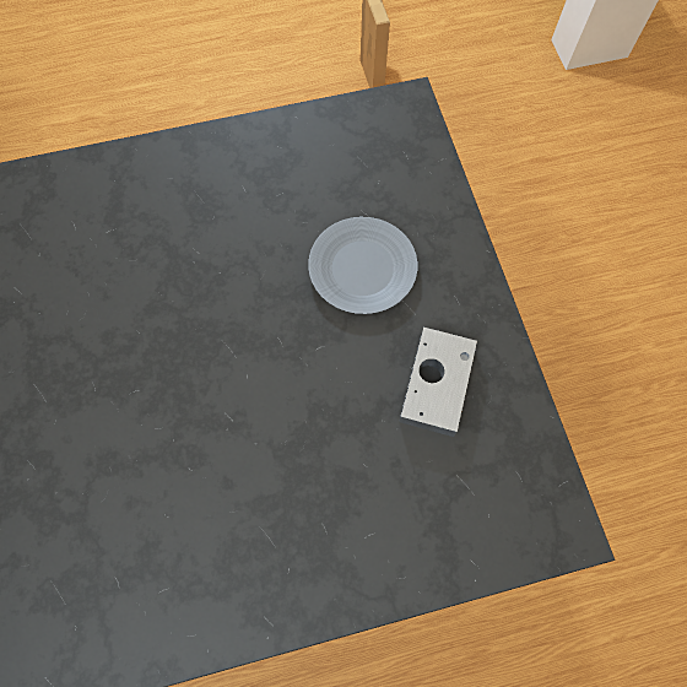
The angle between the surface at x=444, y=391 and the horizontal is 0 degrees.
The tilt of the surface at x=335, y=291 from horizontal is 21 degrees.
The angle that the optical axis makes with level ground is 69 degrees.
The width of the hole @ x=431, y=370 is 44 millimeters.
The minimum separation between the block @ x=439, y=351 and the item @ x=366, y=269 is 69 millimeters.
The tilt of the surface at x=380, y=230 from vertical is 68 degrees.
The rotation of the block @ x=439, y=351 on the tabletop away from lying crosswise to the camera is 74 degrees.
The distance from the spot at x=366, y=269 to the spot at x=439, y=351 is 219 millimeters.
